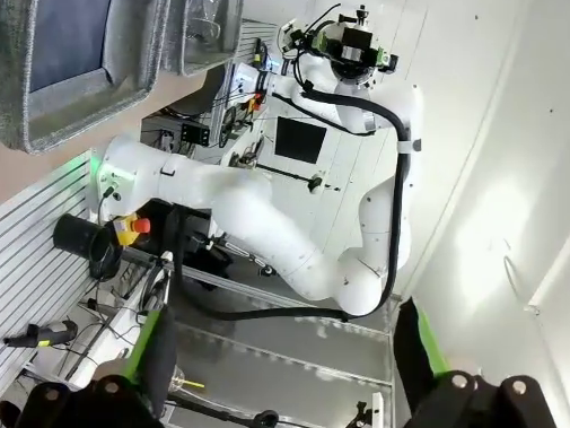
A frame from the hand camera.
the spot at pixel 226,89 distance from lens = 1824 millimetres
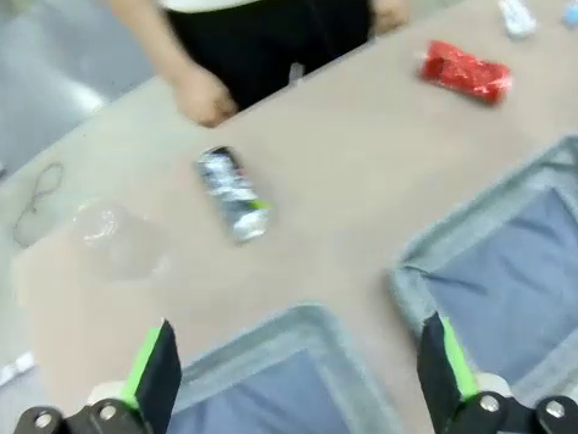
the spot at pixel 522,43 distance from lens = 567 millimetres
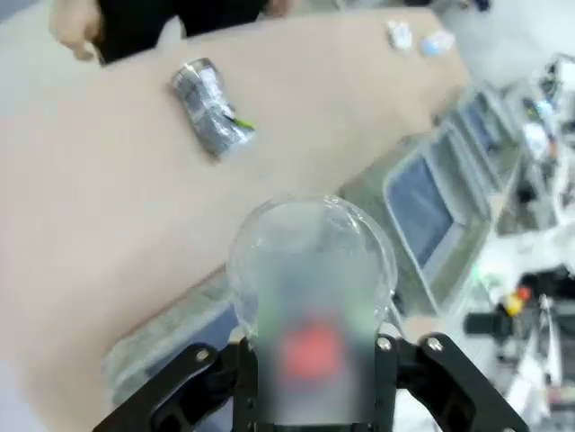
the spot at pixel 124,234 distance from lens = 297 millimetres
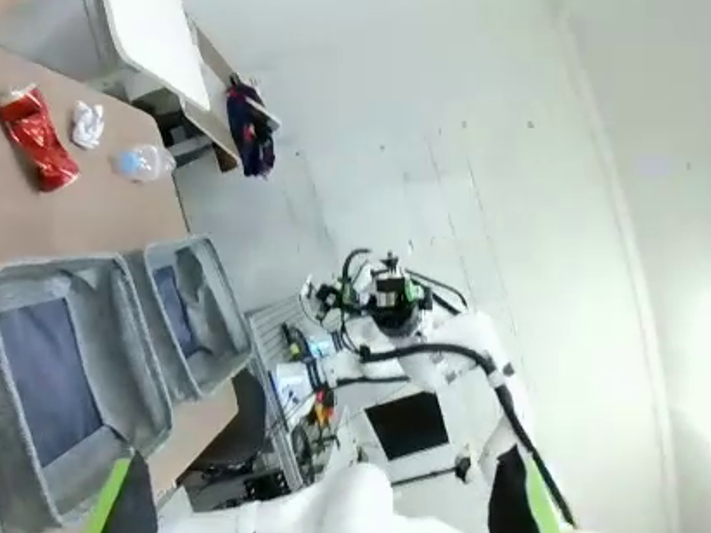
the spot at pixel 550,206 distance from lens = 3561 millimetres
